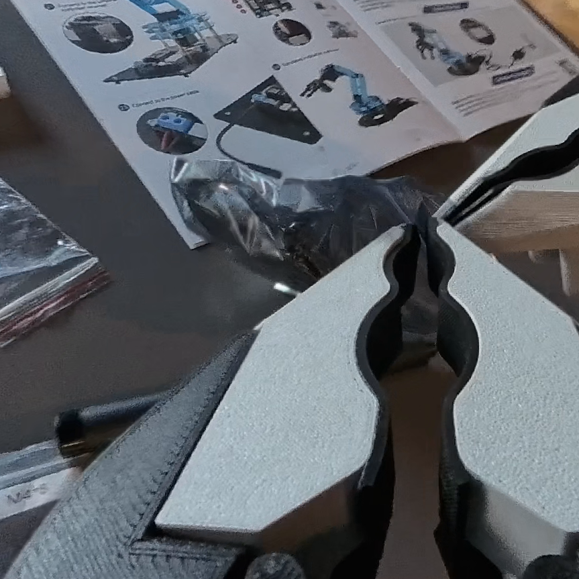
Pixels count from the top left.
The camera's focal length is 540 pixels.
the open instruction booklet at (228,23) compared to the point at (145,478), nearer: The point at (145,478)
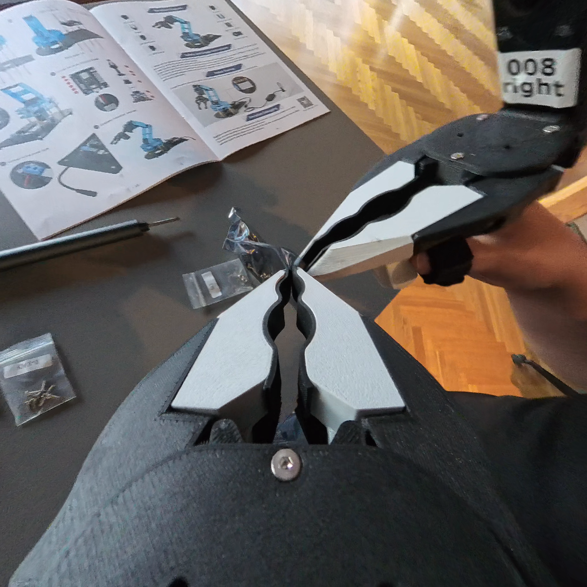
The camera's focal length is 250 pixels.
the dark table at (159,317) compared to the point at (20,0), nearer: The dark table at (159,317)
